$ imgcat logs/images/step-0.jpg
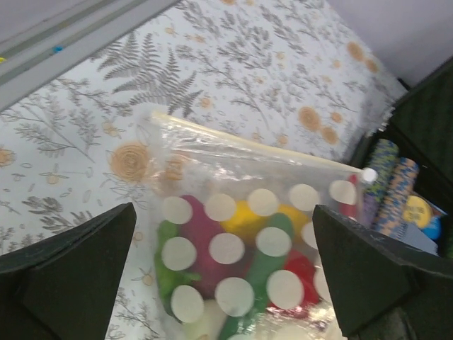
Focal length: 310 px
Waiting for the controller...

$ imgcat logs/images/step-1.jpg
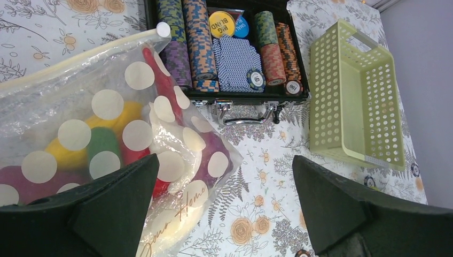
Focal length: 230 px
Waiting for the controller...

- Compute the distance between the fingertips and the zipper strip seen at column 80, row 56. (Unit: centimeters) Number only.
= 18.0
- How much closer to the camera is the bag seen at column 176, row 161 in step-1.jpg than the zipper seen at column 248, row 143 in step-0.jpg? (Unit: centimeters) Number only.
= 11.3
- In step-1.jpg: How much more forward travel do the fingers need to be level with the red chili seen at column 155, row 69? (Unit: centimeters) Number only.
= 12.4
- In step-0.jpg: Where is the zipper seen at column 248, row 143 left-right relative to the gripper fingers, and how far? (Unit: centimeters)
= right 2.5
